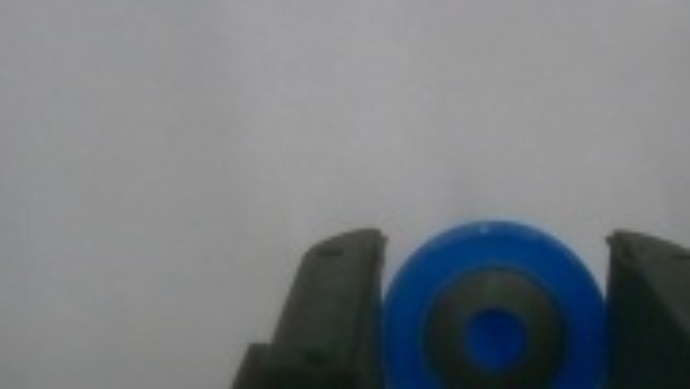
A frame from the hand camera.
1. Find out if the white desk located at (89, 70) is farther than 10 cm from the camera
True or false?
True.
2. Find out if the spot at (585, 120) is farther than 7 cm from the camera
True or false?
True.
3. Find out if the spot at (62, 143) is farther than 7 cm from the camera
True or false?
True.
4. Find out if the spot at (592, 352) is farther than 5 cm from the camera
True or false?
True.
5. Find out if the spot at (24, 47) is farther than 40 cm from the camera
True or false?
False.
